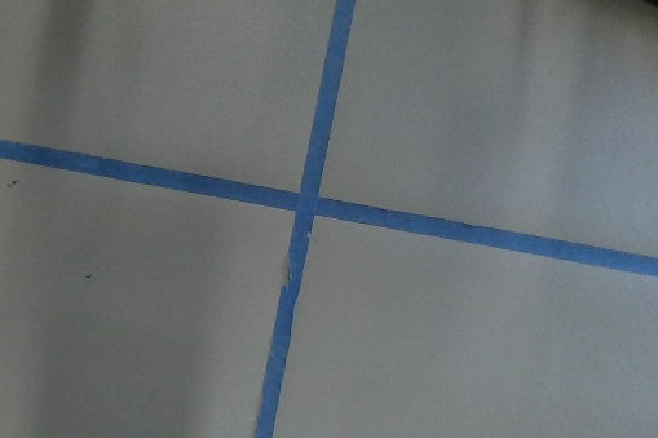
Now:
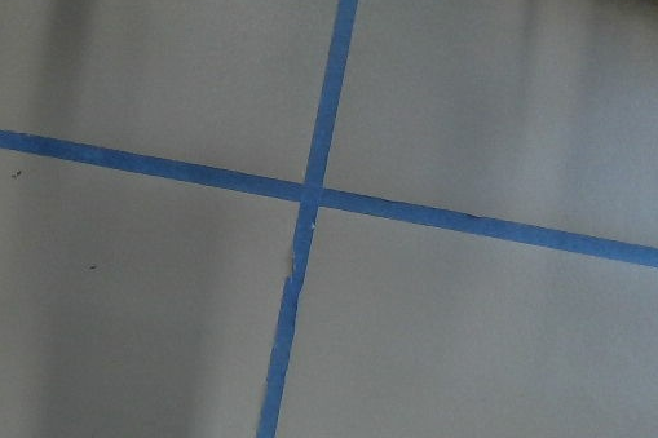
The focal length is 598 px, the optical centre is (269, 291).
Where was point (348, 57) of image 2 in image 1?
[344, 67]
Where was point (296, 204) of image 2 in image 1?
[292, 213]
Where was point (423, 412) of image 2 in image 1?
[419, 421]
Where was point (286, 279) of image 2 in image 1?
[282, 288]
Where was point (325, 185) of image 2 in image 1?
[321, 194]
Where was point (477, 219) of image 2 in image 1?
[473, 228]
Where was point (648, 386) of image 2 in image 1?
[643, 395]
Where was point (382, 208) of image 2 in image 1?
[377, 217]
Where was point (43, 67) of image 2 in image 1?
[39, 76]
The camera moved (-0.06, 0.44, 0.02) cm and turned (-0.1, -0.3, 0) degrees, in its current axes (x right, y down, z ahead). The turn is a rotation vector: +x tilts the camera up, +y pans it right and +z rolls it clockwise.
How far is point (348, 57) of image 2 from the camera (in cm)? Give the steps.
Match in image 1: (344, 67)
Lens distortion: small
With the camera's turn undone = (344, 67) rotated by (0.1, 0.3, 0) degrees = (347, 66)
Shift in y = 66 − 57 = 9 px, too small to triangulate
Depth by eye ≈ 32.2 cm
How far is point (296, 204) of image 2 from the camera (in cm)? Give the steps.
Match in image 1: (292, 213)
Lens distortion: small
With the camera's turn undone = (292, 213) rotated by (0.1, 0.3, 0) degrees = (295, 212)
Shift in y = 212 − 204 = 8 px, too small to triangulate
Depth by eye ≈ 32.5 cm
